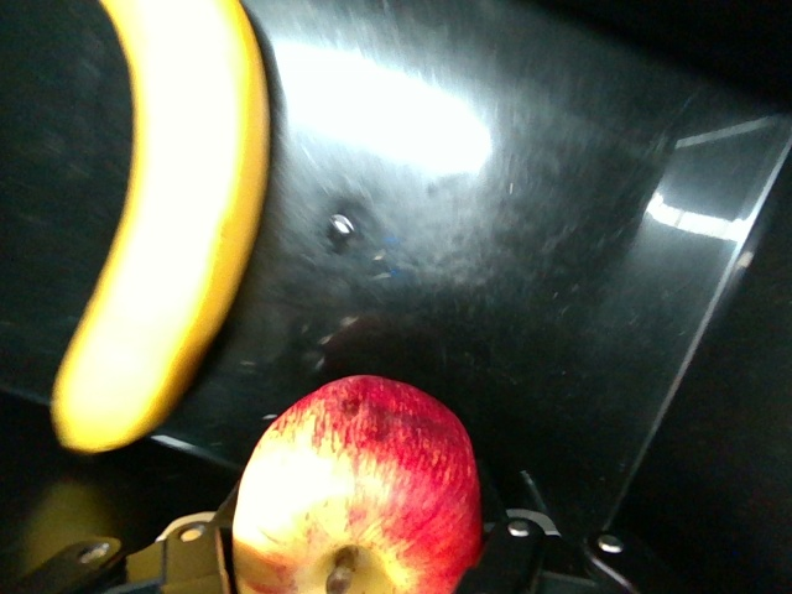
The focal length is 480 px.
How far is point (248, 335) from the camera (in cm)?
19.0
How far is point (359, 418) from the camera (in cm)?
11.9
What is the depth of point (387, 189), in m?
0.181
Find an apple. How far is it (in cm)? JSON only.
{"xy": [359, 501], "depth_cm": 10.4}
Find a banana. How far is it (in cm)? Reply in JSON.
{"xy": [188, 228], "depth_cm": 14.6}
